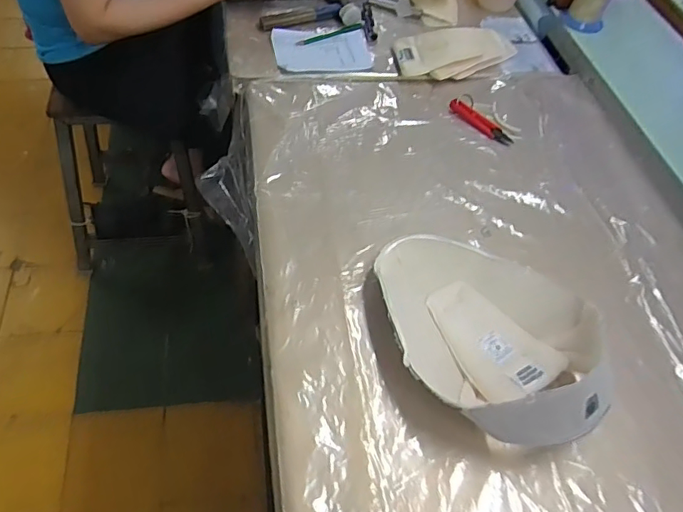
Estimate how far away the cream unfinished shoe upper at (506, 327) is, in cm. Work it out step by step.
Endpoints: (375, 260), (605, 414)
Real size: about 27.4 cm
Size in pixels = sqrt((605 - 375)^2 + (414 - 260)^2) = 277 px
Focal length: about 540 px
Depth = focal length * real size / size in pixels = 540 * 27.4 / 277 = 53.4 cm
